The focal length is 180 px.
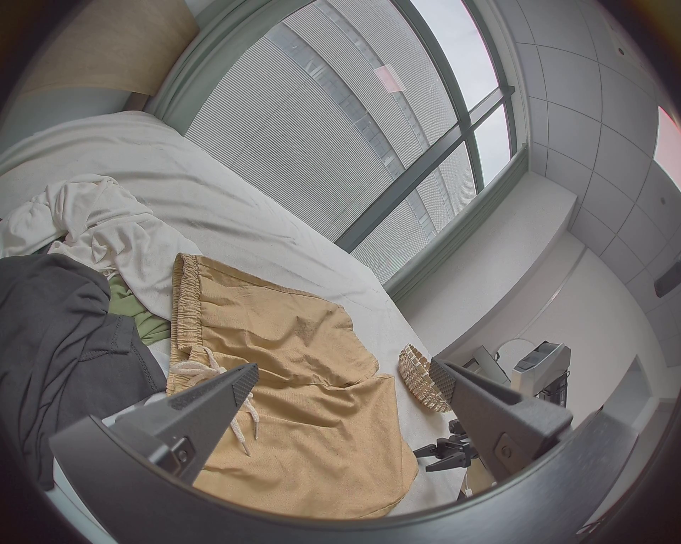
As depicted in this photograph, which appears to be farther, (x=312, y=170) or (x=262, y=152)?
(x=312, y=170)

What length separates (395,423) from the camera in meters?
0.28

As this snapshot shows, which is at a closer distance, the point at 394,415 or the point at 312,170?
the point at 394,415

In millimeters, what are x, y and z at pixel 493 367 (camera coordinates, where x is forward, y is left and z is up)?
(1544, -1743, -1086)

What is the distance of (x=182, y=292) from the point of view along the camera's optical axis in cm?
18.4

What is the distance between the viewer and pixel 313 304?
482 mm

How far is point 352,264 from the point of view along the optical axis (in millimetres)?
1284

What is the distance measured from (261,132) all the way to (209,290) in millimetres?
1044

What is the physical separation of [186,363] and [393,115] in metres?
1.58

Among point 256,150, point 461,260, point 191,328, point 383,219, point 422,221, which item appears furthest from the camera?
point 461,260

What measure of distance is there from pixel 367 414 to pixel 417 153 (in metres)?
1.71

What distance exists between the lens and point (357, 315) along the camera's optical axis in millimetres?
667

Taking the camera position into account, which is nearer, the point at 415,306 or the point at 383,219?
the point at 383,219

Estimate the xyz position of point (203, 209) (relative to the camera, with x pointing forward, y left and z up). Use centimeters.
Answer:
(38.4, 34.3, 15.7)

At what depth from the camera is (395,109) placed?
39.32 inches

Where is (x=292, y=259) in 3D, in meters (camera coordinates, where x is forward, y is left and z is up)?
(0.595, 0.153, 0.042)

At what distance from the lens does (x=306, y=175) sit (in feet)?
3.62

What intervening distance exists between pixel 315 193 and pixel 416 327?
1724mm

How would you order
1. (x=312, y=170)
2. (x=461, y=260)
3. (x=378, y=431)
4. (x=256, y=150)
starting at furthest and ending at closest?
(x=461, y=260)
(x=312, y=170)
(x=256, y=150)
(x=378, y=431)

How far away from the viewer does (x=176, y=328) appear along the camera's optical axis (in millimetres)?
164

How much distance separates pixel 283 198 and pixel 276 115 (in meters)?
0.52

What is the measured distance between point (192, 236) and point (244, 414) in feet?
1.09

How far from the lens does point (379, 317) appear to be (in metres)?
0.84
